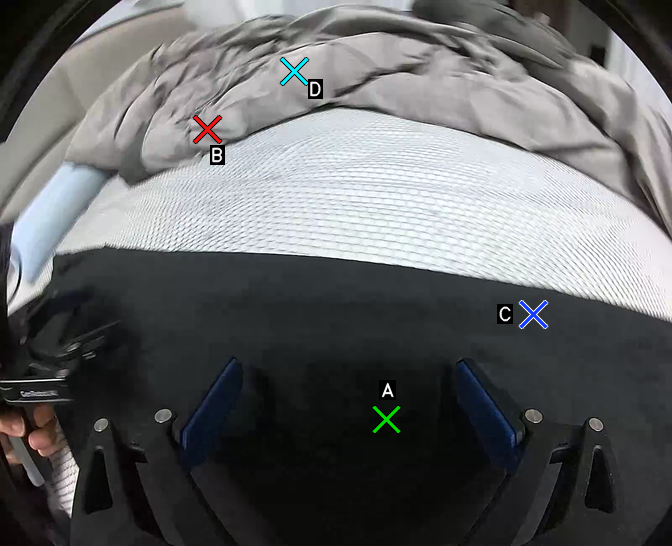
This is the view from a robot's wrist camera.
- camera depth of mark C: 5.4 inches
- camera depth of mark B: 13.4 inches
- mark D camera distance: 12.8 inches
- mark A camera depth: 4.5 inches
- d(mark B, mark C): 20.0 inches
